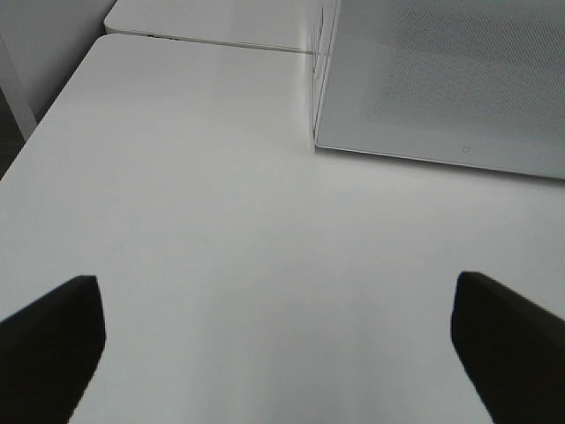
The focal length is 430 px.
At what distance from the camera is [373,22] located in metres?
0.386

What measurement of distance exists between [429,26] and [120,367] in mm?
382

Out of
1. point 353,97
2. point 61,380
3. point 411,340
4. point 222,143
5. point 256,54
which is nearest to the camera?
point 61,380

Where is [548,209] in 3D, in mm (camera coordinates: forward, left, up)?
(471, -287, -18)

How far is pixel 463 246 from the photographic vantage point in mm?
434

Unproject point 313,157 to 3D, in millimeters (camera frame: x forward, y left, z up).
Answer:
(512, -39, 41)

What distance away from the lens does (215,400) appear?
1.071ft

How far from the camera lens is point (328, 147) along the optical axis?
0.499 m

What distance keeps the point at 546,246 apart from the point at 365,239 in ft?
0.589

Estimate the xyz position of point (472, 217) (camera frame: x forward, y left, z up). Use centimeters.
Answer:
(45.9, -20.1, -2.6)

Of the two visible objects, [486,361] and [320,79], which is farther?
[320,79]

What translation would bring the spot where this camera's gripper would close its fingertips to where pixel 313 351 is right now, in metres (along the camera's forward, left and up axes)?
(0.235, -0.027, -0.097)

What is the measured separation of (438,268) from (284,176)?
18.6 cm

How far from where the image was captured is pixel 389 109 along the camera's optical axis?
0.453 metres

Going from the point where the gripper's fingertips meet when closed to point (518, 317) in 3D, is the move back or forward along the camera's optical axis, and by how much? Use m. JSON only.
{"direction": "back", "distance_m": 0.027}

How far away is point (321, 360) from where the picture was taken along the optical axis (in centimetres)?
35.1

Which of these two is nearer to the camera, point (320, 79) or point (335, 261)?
point (335, 261)

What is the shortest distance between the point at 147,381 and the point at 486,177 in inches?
16.01

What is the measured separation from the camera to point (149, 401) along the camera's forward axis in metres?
0.324

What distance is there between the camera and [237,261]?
1.346 feet

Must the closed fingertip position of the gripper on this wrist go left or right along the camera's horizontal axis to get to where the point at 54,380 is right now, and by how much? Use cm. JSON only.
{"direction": "left", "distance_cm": 4.9}

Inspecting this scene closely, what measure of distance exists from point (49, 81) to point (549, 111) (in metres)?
0.600

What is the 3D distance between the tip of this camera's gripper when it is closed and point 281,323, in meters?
0.262

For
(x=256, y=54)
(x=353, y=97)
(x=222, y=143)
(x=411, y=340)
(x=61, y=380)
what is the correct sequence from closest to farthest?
(x=61, y=380) < (x=411, y=340) < (x=353, y=97) < (x=222, y=143) < (x=256, y=54)

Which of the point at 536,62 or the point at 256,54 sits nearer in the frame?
the point at 536,62

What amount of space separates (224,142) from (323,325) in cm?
25.2

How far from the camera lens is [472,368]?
11.3 centimetres
